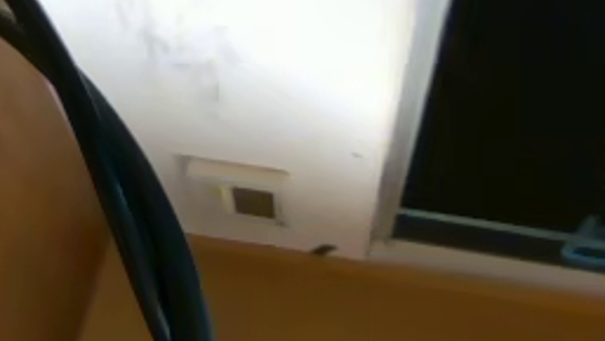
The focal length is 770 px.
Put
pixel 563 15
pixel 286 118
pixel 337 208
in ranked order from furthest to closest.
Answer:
1. pixel 337 208
2. pixel 286 118
3. pixel 563 15

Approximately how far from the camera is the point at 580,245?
3.398ft

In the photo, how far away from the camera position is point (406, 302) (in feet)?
3.565

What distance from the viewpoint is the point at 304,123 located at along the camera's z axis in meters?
0.789

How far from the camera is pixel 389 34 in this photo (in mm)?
643

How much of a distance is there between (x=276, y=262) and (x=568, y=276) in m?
0.407

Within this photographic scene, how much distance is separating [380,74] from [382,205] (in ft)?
0.985

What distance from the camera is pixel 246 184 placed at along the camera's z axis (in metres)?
0.916

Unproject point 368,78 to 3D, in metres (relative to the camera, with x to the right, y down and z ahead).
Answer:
(0.057, -0.083, 0.704)

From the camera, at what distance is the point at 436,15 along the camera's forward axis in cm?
66.4

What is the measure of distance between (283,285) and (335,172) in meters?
0.283

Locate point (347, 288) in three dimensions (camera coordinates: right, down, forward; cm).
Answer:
(6.0, 16.7, 109.6)

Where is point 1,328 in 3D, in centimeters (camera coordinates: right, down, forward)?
(-31.7, 16.6, 77.2)

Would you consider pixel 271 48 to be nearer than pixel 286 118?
Yes

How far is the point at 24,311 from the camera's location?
0.829m

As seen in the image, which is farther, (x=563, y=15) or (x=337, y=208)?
(x=337, y=208)

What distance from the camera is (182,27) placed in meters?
0.678

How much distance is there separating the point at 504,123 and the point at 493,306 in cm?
35.4

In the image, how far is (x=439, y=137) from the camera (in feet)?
2.851

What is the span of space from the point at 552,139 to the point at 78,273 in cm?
60.1

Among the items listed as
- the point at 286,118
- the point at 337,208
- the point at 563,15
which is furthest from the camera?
the point at 337,208

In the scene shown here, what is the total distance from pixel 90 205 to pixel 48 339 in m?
0.184
